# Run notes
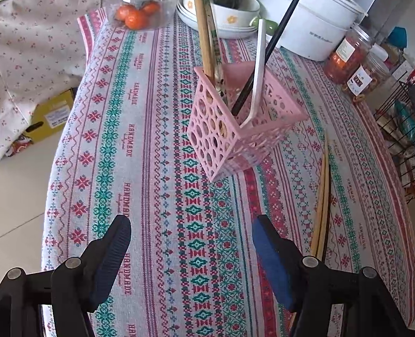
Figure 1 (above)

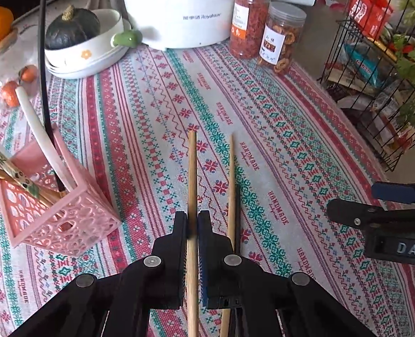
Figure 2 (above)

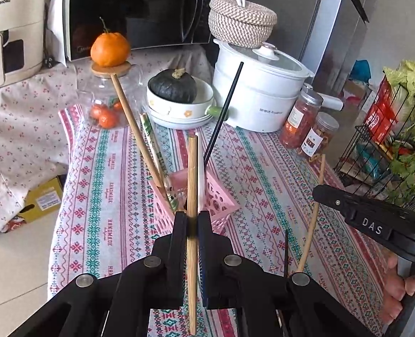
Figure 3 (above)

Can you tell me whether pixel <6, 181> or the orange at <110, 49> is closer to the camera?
The orange at <110, 49>, by the look of it.

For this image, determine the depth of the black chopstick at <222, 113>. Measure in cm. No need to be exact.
Maybe 26 cm.

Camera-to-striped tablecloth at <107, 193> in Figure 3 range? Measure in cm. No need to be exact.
About 33 cm.

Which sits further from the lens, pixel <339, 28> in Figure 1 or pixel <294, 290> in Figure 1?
The farther one is pixel <339, 28> in Figure 1.

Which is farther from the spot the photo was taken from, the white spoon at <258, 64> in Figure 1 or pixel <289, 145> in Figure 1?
Pixel <289, 145> in Figure 1, it's more distant.

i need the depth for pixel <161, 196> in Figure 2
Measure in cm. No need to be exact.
23 cm from the camera.

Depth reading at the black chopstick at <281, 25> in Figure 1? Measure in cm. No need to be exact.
The depth is 17 cm.

